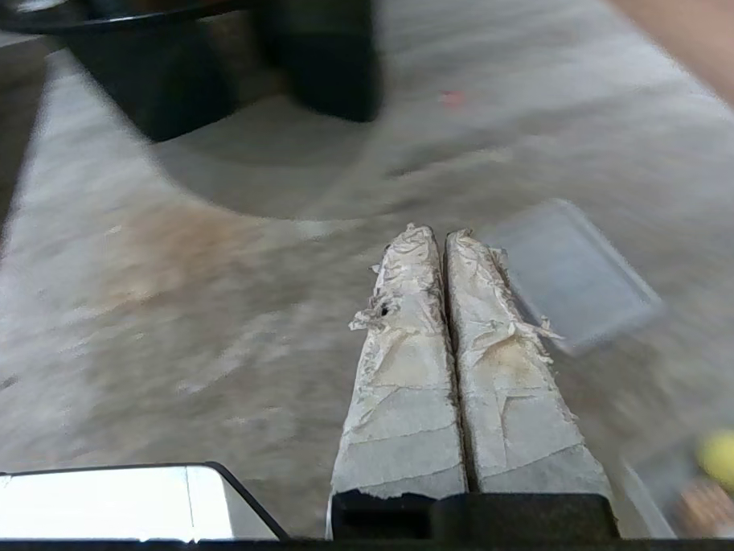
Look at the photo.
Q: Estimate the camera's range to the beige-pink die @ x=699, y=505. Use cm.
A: 57.5 cm
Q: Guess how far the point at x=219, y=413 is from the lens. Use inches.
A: 31.8 in
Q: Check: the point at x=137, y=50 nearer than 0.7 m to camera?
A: No
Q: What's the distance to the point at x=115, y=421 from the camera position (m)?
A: 0.829 m
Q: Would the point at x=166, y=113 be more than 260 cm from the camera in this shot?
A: No
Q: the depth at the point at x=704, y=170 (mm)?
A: 952 mm
